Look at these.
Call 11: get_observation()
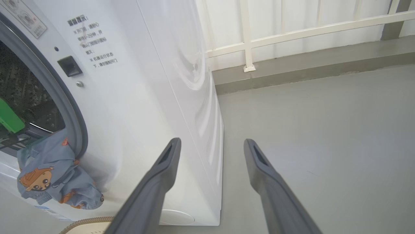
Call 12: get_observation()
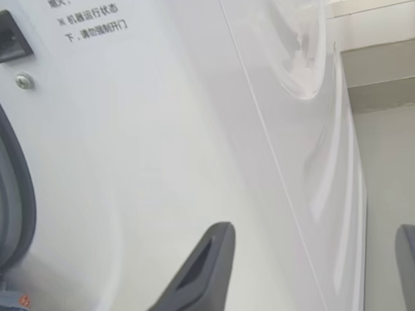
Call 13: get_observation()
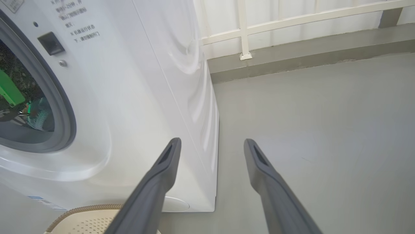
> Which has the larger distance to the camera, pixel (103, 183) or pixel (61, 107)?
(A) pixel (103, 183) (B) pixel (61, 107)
A
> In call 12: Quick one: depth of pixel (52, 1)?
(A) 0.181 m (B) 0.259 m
A
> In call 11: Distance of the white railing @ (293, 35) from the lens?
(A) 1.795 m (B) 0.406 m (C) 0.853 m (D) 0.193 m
C
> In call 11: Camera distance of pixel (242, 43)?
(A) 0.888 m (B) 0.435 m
A
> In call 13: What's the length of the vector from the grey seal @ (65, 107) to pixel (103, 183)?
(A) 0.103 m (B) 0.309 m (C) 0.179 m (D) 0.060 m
C
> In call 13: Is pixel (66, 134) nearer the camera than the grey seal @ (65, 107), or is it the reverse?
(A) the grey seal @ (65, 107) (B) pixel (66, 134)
A
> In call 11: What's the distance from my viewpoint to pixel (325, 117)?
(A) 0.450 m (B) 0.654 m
B
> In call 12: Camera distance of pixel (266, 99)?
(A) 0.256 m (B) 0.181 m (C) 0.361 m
A
